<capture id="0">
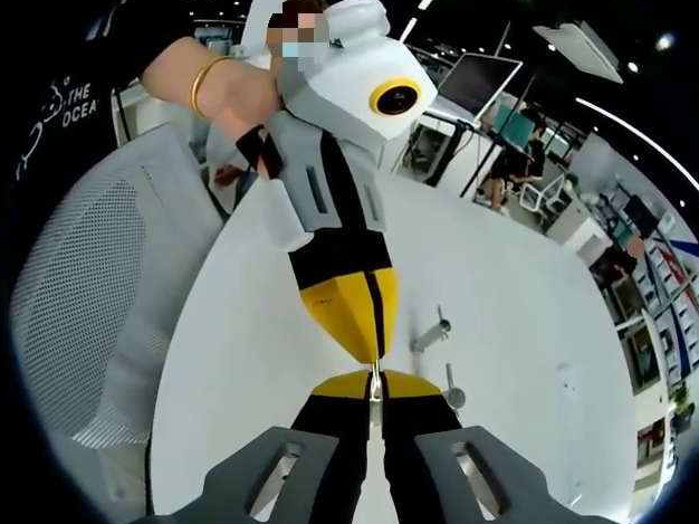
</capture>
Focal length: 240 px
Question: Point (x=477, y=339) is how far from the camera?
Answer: 0.278 m

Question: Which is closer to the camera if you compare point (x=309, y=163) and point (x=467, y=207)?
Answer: point (x=309, y=163)

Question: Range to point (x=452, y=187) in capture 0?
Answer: 1.944 m

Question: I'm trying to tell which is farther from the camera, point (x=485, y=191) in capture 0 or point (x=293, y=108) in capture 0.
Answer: point (x=485, y=191) in capture 0

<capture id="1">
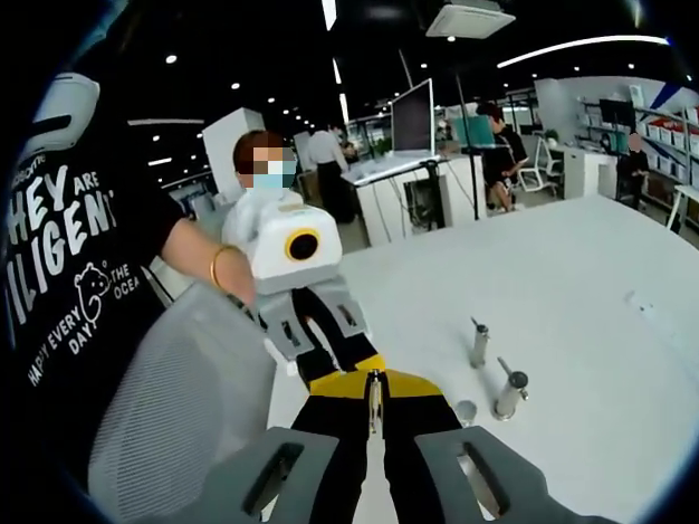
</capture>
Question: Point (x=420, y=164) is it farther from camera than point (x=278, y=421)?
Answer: yes

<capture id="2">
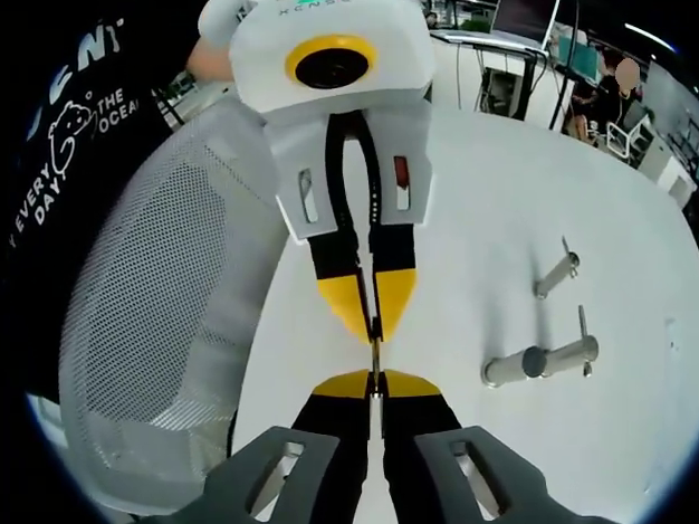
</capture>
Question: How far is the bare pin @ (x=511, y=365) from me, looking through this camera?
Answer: 0.111 m

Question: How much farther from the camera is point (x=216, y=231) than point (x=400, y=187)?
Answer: 0.129 m

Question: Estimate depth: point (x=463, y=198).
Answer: 0.247 m

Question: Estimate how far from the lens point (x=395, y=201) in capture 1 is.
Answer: 2.015 m

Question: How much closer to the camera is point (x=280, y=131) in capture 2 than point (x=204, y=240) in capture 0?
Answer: 0.180 m

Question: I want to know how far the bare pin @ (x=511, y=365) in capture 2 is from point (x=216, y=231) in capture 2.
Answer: 0.296 m

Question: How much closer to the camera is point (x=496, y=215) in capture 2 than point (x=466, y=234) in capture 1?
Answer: 0.305 m

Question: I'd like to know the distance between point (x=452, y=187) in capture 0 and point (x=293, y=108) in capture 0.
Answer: 2.177 m

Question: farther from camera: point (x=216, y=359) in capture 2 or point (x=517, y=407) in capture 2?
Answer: point (x=216, y=359) in capture 2

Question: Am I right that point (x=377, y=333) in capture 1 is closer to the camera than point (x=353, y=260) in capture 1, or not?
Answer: yes

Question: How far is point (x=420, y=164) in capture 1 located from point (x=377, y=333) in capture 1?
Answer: 0.488 m

